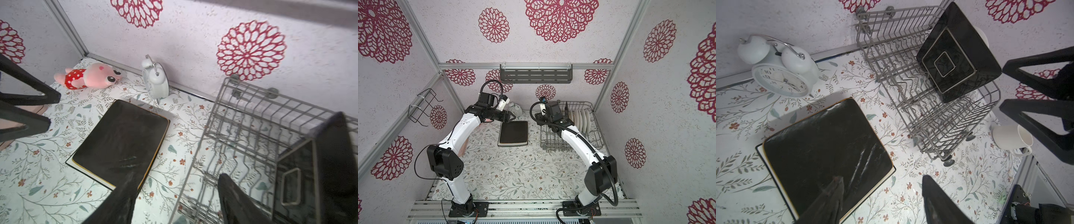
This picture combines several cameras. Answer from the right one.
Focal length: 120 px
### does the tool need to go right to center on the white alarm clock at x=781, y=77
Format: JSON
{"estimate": false}

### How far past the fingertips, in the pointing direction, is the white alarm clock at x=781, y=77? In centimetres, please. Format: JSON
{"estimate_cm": 20.8}

